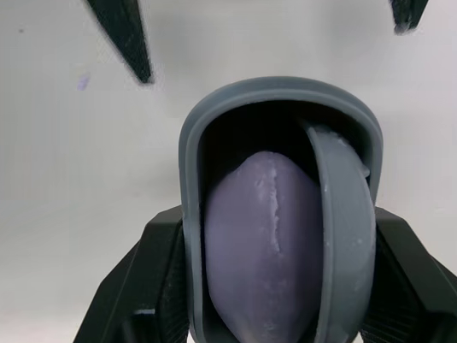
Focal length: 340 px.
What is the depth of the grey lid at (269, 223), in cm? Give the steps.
Actual size ~ 3.6 cm
Edges: (184, 222), (374, 226)
Apparent size = sqrt((374 - 184)**2 + (226 - 222)**2) = 190 px
Distance = focal length * actual size / apparent size = 340 * 3.6 / 190 = 6.4 cm
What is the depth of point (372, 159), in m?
0.073
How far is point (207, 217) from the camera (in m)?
0.067
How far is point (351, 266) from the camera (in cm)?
5.8
